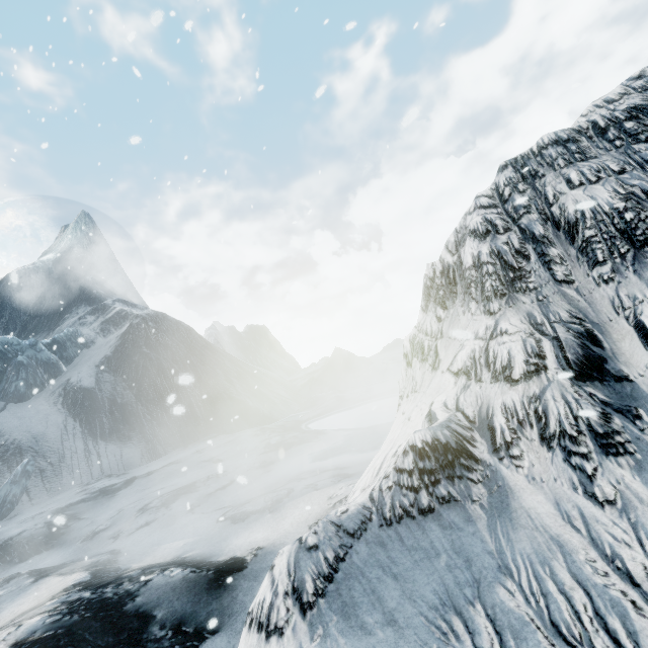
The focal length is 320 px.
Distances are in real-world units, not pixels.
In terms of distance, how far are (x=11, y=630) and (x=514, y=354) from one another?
227 inches

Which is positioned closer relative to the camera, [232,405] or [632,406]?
[632,406]

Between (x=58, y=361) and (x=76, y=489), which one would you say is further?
(x=58, y=361)

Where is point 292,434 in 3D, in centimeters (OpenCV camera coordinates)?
(-124, 433, 1264)

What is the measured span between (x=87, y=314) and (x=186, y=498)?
28.6 metres

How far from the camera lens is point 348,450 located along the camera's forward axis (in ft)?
31.2

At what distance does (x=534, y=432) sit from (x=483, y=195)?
3.77 meters

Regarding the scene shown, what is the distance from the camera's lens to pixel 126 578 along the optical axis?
4215 mm

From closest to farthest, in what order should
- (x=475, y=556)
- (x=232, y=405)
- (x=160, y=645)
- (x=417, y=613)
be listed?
(x=417, y=613)
(x=475, y=556)
(x=160, y=645)
(x=232, y=405)

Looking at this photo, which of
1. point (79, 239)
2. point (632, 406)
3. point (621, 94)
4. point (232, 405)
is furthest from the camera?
point (79, 239)

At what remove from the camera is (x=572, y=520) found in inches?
84.0

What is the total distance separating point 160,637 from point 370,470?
8.35 ft

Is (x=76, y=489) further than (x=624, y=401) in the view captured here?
Yes

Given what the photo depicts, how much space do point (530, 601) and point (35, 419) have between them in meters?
22.7

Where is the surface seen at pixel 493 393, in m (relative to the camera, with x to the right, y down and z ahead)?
(1.66, 0.68, 3.17)

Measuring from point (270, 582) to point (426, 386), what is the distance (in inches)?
112

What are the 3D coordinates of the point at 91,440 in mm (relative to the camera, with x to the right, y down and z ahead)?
(-12013, 6046, 16750)

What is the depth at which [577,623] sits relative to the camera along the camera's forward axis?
168 cm

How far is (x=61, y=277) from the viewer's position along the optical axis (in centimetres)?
3819

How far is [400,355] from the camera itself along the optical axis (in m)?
33.4

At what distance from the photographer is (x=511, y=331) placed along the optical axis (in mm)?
3418

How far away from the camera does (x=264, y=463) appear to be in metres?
10.1

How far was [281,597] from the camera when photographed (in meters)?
2.08
